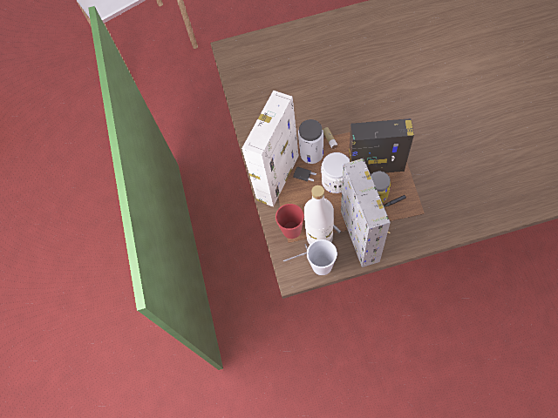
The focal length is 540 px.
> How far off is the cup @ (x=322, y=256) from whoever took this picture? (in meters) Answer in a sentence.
The camera is separated from the cup @ (x=322, y=256) by 1.53 m.
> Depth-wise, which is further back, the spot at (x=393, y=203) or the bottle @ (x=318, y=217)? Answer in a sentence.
For the spot at (x=393, y=203) versus the bottle @ (x=318, y=217), the deeper object is the spot at (x=393, y=203).
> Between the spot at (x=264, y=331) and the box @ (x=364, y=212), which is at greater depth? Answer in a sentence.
Given the spot at (x=264, y=331) and the box @ (x=364, y=212), the farther one from the lens is the spot at (x=264, y=331).
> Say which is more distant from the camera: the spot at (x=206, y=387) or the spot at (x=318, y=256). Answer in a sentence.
Between the spot at (x=206, y=387) and the spot at (x=318, y=256), the more distant from the lens is the spot at (x=206, y=387).
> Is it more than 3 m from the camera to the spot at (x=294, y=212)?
No.
